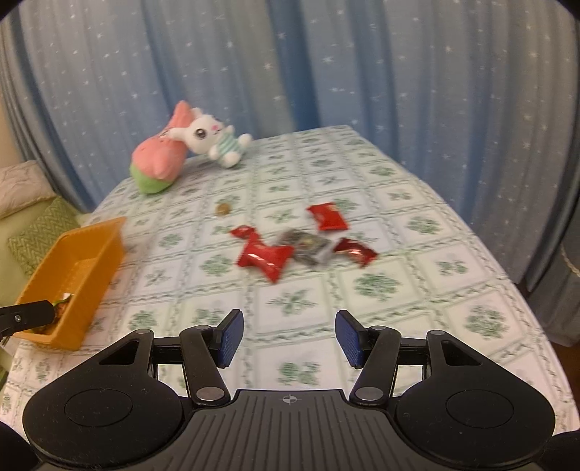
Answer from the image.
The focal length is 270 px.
Let me check the distance from the surface at <249, 68> to the surface at <409, 81>. (in inches)
19.8
What's the distance to the surface at <161, 115> from the camera position (inches)?
34.8
Can you tell how far the surface at <249, 68> is from the camera (inches)?
27.0
camera to the surface at <264, 403> distance pls
(in inches)
2.1
How far away does the surface at <409, 81> sit from the point where this was shot (inches)?
26.7
